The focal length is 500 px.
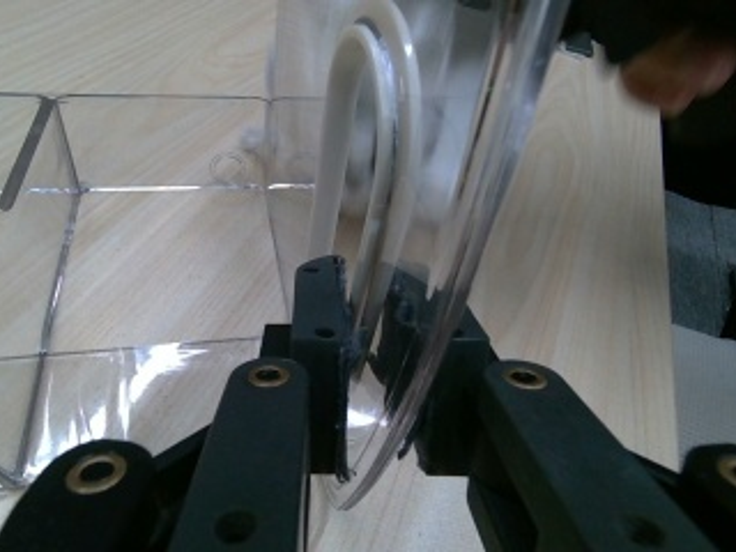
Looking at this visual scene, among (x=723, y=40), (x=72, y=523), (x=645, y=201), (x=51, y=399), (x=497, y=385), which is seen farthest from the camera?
(x=645, y=201)

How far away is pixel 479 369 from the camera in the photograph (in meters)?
0.08

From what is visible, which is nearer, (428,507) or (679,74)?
(428,507)

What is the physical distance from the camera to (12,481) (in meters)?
0.12

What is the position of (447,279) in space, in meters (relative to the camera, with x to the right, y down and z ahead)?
(0.011, 0.000, 0.072)

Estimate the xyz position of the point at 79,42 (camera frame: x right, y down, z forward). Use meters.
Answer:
(-0.167, -0.135, 0.274)

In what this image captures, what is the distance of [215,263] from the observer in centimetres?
18.3

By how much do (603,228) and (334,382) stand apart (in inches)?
8.10

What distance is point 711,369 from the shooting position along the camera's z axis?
30.7 cm

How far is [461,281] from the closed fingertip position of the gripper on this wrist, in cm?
4.6

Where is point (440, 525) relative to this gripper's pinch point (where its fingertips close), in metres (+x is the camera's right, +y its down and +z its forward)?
(0.020, 0.060, 0.023)

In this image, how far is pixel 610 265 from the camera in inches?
8.92

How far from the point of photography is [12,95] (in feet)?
0.75

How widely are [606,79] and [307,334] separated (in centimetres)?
36.5

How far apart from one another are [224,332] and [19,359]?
0.06 m

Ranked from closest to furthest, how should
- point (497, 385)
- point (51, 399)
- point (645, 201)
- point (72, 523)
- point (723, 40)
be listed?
point (72, 523) → point (497, 385) → point (51, 399) → point (723, 40) → point (645, 201)

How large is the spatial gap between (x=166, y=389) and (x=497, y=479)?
10.8cm

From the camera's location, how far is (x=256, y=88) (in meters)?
0.27

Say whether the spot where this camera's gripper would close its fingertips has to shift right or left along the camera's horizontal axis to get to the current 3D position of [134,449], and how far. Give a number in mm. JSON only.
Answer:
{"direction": "left", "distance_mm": 28}

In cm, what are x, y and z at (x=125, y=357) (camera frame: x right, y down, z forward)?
(-7.6, 2.6, 15.0)

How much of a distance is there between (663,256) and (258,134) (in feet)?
0.65

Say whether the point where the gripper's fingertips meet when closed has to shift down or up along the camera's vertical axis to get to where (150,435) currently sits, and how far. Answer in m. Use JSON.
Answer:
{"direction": "down", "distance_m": 0.037}

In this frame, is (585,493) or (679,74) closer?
(585,493)

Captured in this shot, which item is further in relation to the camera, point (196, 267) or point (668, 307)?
point (668, 307)

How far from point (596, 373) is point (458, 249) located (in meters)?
0.14

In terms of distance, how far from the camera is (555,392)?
72 millimetres

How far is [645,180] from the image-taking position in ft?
0.92
